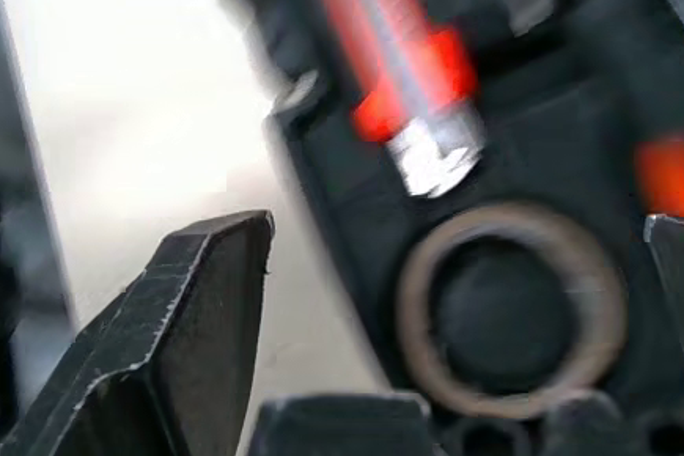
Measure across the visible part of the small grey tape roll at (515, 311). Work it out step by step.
True span ≈ 5.0 cm
Endpoints: (397, 311), (626, 311)
Span in the image = 626 − 397 = 229 px
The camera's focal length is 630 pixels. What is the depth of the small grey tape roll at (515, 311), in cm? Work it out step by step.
Distance from the camera = focal length × true span / span in the image = 630 × 5.0 / 229 = 13.8 cm
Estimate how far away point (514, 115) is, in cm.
15.2
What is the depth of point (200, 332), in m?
0.069
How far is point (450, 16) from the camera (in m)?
0.157
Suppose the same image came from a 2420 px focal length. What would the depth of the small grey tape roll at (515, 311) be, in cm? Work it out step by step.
Distance from the camera = focal length × true span / span in the image = 2420 × 5.0 / 229 = 52.8 cm
